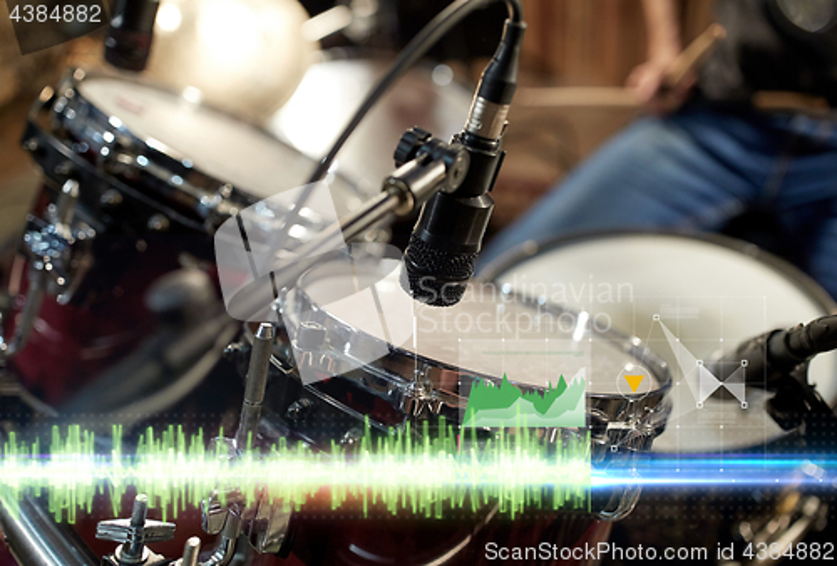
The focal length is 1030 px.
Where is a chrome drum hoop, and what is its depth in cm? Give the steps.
Location: (447, 402)
Endpoints: (280, 339), (662, 429)
Apparent size = √((662 − 280)² + (429 − 339)²) = 392 px
Real size ≈ 27.4 cm
Depth = focal length × real size ÷ apparent size = 1030 × 27.4 ÷ 392 = 72.0 cm
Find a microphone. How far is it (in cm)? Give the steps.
Location: (471, 201)
Endpoints: (427, 302), (521, 24)
Apparent size = √((521 − 427)² + (302 − 24)²) = 293 px
Real size ≈ 19.2 cm
Depth = focal length × real size ÷ apparent size = 1030 × 19.2 ÷ 293 = 67.5 cm
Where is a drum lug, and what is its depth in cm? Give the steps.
Location: (421, 396)
Endpoints: (419, 417), (426, 364)
Apparent size = √((426 − 419)² + (417 − 364)²) = 53 px
Real size ≈ 3.7 cm
Depth = focal length × real size ÷ apparent size = 1030 × 3.7 ÷ 53 = 71.9 cm
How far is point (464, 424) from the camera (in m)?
0.712
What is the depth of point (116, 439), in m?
0.920
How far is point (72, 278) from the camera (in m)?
1.019
